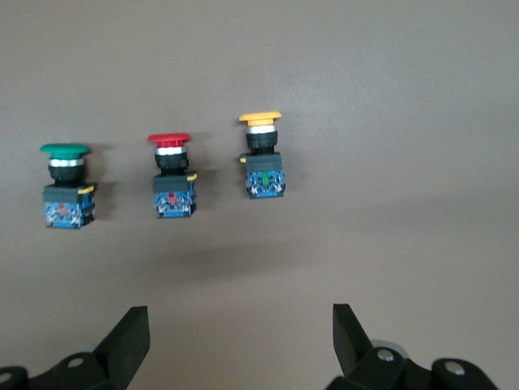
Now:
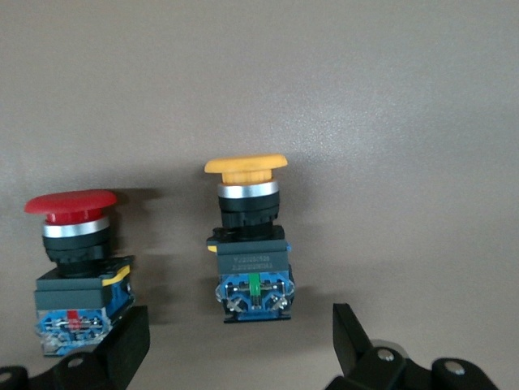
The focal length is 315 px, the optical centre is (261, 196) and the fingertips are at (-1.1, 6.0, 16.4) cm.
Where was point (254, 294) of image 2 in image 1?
[264, 184]
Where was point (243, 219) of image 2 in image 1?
[259, 144]
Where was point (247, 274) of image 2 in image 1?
[261, 172]
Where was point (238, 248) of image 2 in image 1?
[256, 159]
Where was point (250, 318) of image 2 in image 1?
[262, 196]
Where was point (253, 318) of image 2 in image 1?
[264, 196]
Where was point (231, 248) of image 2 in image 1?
[253, 159]
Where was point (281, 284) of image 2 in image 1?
[278, 178]
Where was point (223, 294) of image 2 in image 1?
[249, 184]
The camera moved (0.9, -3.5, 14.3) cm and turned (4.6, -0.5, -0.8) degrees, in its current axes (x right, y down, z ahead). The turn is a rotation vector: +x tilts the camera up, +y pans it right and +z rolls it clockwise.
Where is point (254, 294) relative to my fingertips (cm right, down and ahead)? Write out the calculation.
In image 1: (264, 184)
Lens distortion: small
With the camera's turn undone = (264, 184) rotated by (-4.6, 0.5, 0.8) degrees = (267, 209)
Parallax in y = 209 − 294 = -85 px
Pixels from centre = 209 − 196 = 13 px
Depth = (focal length × move down − pixels from centre × move ahead) ÷ parallax = (315 × (-3.5) − 13 × 14.3) ÷ (-85) = (-1102.5 − 185.9) ÷ (-85) = -1288.4 ÷ (-85) = 15.2 cm
Right of the camera = (x − centre x) × depth ÷ focal length = (254 − 261) × 15.2 ÷ 315 = -0.3 cm
Down from the camera = (y − centre y) × depth ÷ focal length = (294 − 196) × 15.2 ÷ 315 = 4.7 cm
Offset = (right, down, depth) − fingertips = (-0.3, 4.7, 15.2) − (-1.1, 6.0, 16.4) = (0.8, -1.3, -1.2) cm
Between the fingers? maybe
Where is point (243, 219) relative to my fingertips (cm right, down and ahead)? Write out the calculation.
In image 1: (259, 144)
Lens distortion: small
With the camera's turn undone = (259, 144) rotated by (-4.6, 0.5, 0.8) degrees = (262, 170)
Parallax in y = 170 − 219 = -49 px
Pixels from centre = 170 − 196 = -26 px
Depth = (focal length × move down − pixels from centre × move ahead) ÷ parallax = (315 × (-3.5) − (-26) × 14.3) ÷ (-49) = (-1102.5 − (-371.8)) ÷ (-49) = -730.7 ÷ (-49) = 14.9 cm
Right of the camera = (x − centre x) × depth ÷ focal length = (243 − 261) × 14.9 ÷ 315 = -0.9 cm
Down from the camera = (y − centre y) × depth ÷ focal length = (219 − 196) × 14.9 ÷ 315 = 1.1 cm
Offset = (right, down, depth) − fingertips = (-0.9, 1.1, 14.9) − (-1.1, 6.0, 16.4) = (0.2, -4.9, -1.5) cm
Between the fingers? no
